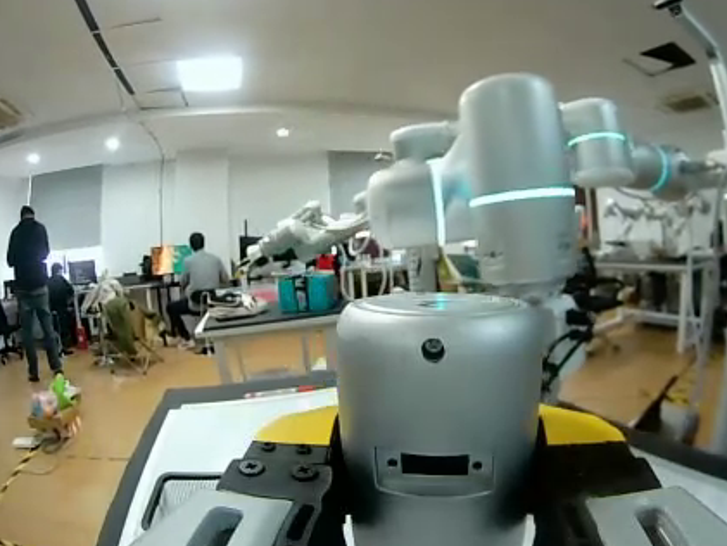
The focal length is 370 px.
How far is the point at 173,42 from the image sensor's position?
2152 mm

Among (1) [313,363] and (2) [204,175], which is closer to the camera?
(1) [313,363]

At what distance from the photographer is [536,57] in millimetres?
2534

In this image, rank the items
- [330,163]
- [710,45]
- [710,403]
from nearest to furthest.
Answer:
[710,45] < [710,403] < [330,163]

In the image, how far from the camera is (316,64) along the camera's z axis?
288.4 centimetres

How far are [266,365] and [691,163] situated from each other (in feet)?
10.247

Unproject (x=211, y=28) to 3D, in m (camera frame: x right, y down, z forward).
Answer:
(-1.235, -1.718, 2.088)

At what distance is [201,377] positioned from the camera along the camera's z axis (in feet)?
9.653

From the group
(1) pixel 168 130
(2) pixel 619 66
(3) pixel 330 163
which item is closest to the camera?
(2) pixel 619 66

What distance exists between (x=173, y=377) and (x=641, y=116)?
20.077 ft

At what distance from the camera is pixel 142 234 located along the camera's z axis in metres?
4.334

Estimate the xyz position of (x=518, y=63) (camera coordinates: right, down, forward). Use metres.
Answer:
(1.312, -1.905, 2.679)

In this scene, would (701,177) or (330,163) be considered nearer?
(701,177)

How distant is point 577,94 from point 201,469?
14.178 feet

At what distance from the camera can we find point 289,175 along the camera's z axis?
487.9cm

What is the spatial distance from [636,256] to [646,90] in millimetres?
1914

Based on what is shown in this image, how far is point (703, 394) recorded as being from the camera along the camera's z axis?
137.6 cm

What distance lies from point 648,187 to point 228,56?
3094 millimetres

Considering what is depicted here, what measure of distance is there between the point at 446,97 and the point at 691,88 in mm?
2834

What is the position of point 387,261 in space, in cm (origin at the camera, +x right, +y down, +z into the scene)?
(32.6, -15.0, 494.4)

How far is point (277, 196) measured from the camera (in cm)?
483.0

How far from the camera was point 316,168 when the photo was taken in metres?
5.007

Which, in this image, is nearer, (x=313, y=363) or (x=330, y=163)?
(x=313, y=363)
